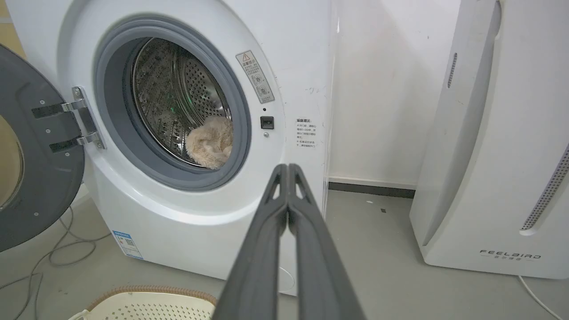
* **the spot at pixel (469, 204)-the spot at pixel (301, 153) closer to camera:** The spot at pixel (301, 153).
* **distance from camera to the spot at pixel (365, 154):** 34 inches.
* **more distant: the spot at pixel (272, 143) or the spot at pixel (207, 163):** The spot at pixel (207, 163).
